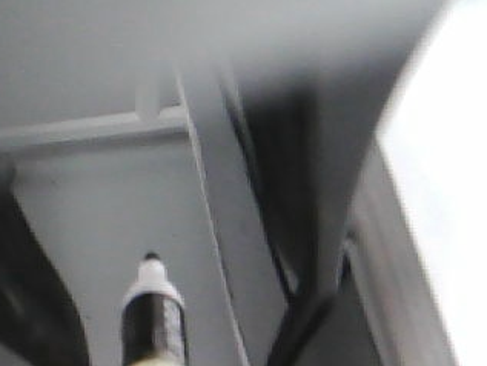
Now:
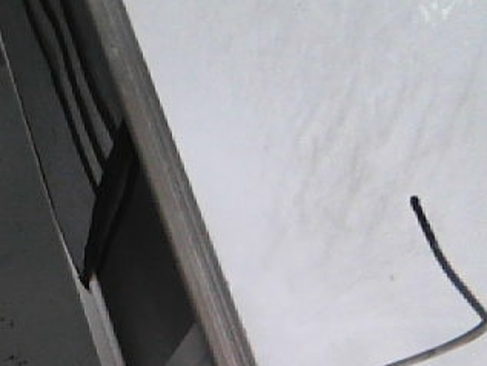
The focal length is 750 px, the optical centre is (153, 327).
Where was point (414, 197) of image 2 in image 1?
out of view
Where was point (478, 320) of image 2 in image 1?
out of view
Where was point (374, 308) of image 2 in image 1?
out of view
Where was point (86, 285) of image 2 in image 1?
out of view
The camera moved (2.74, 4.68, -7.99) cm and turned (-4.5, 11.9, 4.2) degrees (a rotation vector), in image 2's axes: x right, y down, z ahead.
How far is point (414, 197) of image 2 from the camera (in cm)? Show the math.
Same point in image 1: out of view, so can't triangulate
Estimated depth: about 29.0 cm
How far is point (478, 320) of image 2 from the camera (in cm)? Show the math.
Same point in image 1: out of view, so can't triangulate
Estimated depth: about 27.4 cm
